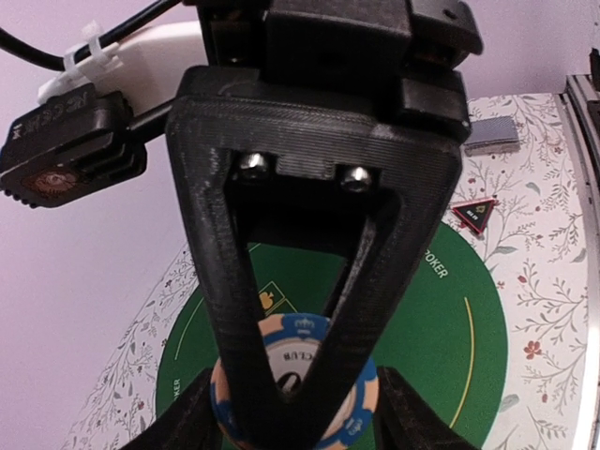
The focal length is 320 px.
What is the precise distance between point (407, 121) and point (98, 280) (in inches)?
24.42

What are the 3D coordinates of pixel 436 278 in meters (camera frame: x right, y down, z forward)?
(0.156, 0.065, 0.333)

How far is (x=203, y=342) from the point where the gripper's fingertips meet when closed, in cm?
39.3

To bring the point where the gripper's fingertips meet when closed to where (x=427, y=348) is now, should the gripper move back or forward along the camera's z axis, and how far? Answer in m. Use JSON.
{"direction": "forward", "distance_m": 0.191}

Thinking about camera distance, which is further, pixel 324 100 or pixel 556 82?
pixel 556 82

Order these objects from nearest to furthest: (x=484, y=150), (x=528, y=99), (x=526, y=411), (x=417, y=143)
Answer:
1. (x=417, y=143)
2. (x=526, y=411)
3. (x=484, y=150)
4. (x=528, y=99)

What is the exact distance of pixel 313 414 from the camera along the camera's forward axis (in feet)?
0.203

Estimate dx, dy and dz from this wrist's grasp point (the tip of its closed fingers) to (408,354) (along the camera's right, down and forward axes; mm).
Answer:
(111, 83, 196)

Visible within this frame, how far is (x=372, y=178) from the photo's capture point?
0.209 ft

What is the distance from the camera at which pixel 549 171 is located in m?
0.337

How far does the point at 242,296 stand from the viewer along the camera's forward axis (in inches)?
2.53

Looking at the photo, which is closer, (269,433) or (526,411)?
(269,433)

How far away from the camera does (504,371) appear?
0.743 ft

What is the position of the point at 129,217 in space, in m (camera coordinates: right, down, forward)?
(-0.330, -0.008, 0.571)

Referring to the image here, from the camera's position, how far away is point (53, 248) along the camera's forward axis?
451mm

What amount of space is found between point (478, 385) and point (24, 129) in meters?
0.346

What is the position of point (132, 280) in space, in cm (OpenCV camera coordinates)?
(-32.9, 11.9, 57.4)

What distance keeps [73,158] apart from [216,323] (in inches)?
2.47

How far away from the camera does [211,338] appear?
0.436 metres

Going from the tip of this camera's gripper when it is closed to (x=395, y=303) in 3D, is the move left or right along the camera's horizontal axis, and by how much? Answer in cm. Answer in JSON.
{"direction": "right", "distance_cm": 2.0}

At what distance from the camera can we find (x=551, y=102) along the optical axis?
0.410 m

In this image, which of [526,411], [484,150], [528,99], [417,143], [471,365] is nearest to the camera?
[417,143]

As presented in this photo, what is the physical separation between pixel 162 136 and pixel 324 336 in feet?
2.157

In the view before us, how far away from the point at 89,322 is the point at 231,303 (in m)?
0.601

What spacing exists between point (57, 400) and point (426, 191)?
69.5 cm

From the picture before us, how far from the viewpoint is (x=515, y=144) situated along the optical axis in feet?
1.295

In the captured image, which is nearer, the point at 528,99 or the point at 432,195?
the point at 432,195
